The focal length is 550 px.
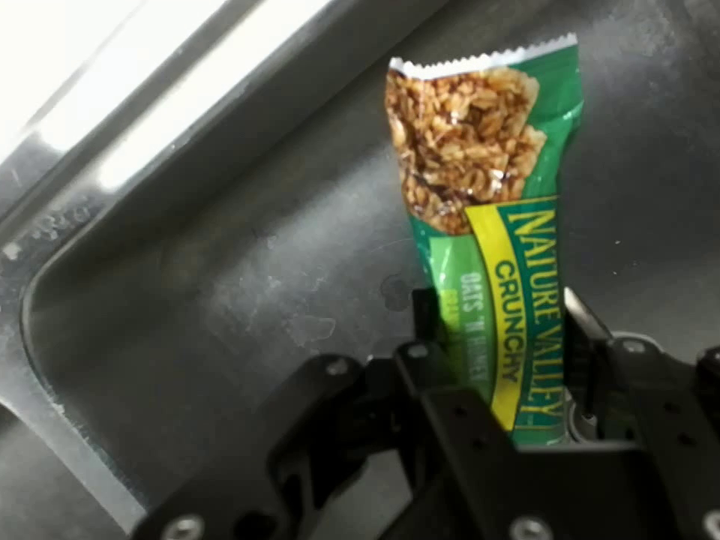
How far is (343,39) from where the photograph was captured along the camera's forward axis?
0.21m

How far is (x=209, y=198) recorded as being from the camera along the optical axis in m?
0.32

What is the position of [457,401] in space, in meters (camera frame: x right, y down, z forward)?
(0.018, 0.024, 0.098)

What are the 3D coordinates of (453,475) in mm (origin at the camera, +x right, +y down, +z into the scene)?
(14, 30, 80)

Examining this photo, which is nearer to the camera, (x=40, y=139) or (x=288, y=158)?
(x=40, y=139)

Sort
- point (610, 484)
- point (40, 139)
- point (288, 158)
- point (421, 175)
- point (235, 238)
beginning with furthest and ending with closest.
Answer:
point (235, 238)
point (288, 158)
point (40, 139)
point (421, 175)
point (610, 484)

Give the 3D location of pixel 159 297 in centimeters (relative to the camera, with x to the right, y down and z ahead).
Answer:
(-12.0, 1.6, 33.9)

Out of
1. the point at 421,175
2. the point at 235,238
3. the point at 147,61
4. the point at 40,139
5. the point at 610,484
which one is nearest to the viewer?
the point at 610,484

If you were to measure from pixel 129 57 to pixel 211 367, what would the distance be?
212 mm

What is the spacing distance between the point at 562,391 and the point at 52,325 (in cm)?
23.3

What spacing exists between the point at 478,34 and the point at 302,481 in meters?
0.24

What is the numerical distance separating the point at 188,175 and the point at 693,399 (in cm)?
21.4

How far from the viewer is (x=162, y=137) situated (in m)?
0.21

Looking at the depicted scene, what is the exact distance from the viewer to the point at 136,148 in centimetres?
21.4

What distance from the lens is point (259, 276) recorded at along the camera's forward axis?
0.36m

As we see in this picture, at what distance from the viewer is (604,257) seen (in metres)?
0.30

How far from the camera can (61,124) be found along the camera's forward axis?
0.698ft

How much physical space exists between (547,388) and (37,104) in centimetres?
20.9

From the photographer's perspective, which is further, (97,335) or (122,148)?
(97,335)

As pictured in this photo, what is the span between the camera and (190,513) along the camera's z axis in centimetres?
8.4

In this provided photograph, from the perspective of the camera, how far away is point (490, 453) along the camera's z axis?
3.30 inches

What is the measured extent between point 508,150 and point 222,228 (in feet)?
0.81
